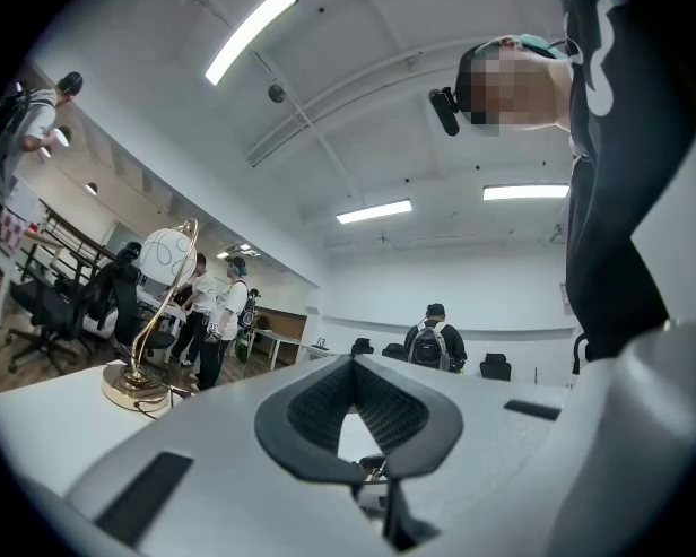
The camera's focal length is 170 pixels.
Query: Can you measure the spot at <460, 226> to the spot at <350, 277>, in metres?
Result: Close to 2.546m.
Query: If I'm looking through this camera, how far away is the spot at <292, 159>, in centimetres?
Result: It's about 245.3cm away.
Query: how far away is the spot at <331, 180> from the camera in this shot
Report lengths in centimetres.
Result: The spot at <331, 180> sits about 269.8cm away.
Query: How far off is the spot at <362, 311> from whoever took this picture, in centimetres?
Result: About 348.9cm.
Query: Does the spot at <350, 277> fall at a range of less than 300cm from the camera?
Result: no
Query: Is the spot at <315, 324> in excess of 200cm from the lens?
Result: yes
